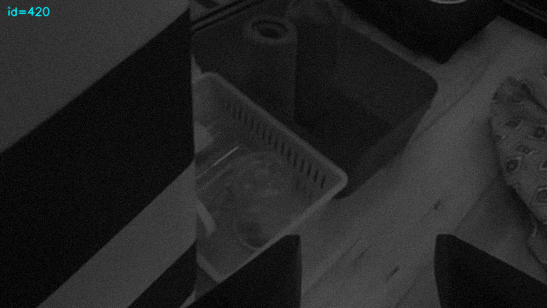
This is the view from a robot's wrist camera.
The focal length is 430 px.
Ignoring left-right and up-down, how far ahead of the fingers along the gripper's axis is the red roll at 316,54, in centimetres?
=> 26.0
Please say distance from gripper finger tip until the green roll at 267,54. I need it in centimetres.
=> 23.5
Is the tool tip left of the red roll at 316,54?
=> no
